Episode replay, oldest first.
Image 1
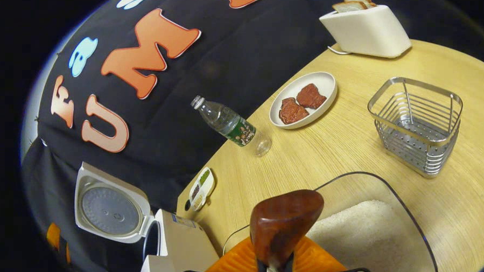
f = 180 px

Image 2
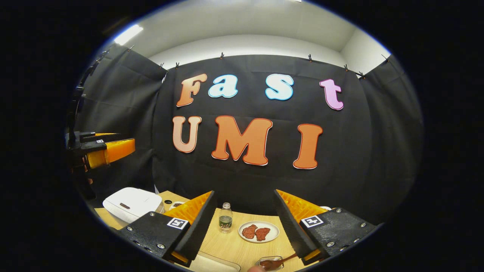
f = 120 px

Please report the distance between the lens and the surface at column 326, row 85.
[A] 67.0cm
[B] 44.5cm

A

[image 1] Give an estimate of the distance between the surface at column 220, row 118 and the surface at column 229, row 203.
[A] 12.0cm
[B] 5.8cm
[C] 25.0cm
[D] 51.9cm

C

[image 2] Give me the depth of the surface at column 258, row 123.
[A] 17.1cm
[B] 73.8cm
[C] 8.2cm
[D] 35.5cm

B

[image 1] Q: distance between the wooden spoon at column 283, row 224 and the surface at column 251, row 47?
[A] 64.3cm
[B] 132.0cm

A

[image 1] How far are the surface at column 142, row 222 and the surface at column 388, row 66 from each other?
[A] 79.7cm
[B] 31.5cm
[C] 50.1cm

A

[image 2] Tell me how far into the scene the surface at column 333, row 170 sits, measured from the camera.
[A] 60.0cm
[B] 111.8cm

A

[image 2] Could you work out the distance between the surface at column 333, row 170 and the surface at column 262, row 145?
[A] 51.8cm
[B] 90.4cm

A

